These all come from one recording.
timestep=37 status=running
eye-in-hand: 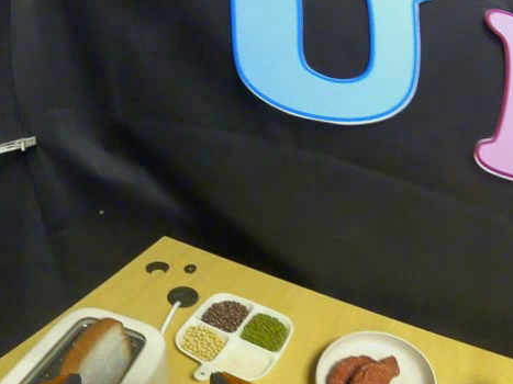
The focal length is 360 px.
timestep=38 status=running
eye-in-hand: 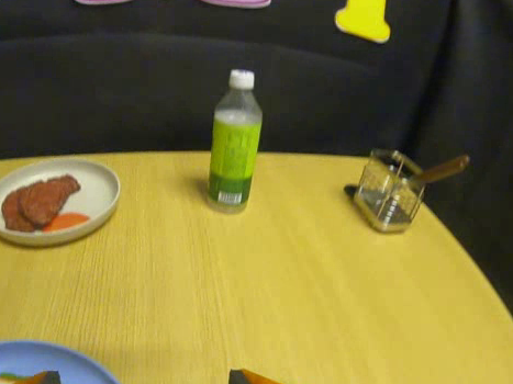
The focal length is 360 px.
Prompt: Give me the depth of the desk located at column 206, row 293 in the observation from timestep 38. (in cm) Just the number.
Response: 35.3

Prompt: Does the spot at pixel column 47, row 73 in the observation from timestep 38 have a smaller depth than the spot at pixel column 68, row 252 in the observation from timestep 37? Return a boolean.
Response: True

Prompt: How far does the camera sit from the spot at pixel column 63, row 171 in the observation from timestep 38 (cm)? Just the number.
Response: 50.1

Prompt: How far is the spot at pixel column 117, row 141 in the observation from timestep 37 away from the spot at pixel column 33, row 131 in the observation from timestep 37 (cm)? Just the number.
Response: 21.1

